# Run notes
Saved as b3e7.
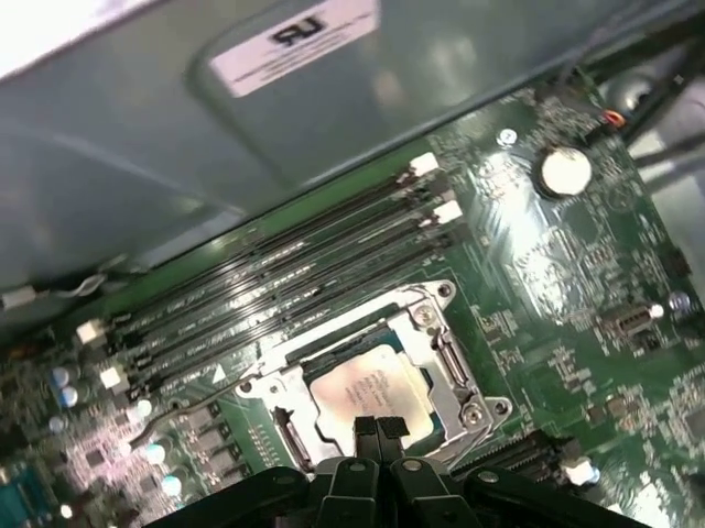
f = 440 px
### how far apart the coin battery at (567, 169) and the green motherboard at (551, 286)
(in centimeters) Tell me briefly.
Estimated: 4.9 cm.

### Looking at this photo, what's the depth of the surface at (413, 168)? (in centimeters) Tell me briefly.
16.9 cm.

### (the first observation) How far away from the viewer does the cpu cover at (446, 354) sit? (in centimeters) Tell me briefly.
I'd say 18.0 cm.

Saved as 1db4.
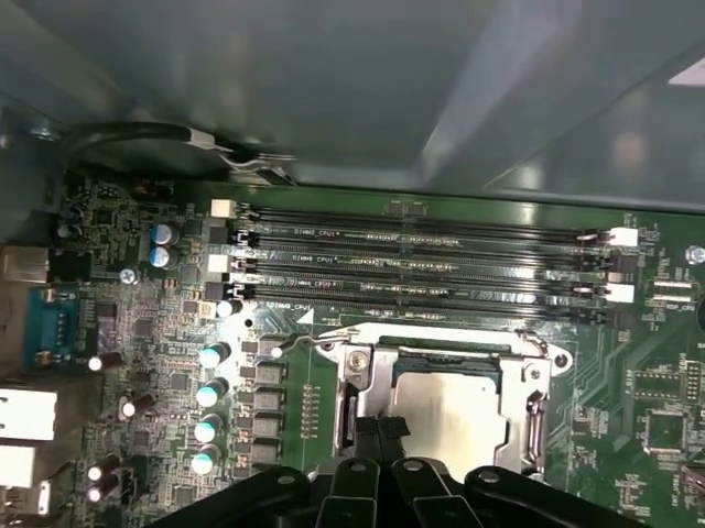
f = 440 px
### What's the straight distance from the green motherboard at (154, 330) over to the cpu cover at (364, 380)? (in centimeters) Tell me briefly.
Roughly 8.7 cm in a straight line.

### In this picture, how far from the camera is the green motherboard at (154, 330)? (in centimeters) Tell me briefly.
The camera is 17.6 cm from the green motherboard at (154, 330).

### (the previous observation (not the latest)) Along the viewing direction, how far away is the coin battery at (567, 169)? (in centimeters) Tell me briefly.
I'd say 17.8 cm.

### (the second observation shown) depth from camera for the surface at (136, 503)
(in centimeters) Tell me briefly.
The surface at (136, 503) sits about 17.6 cm away.

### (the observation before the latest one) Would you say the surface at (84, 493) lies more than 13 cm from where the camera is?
Yes.

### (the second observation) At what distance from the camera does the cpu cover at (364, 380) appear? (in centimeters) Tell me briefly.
Somewhere near 17.1 cm.

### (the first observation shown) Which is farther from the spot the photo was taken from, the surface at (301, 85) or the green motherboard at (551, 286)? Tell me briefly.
The green motherboard at (551, 286) is the more distant one.

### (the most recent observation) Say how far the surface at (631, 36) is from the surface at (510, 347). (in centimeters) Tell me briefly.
~13.0 cm

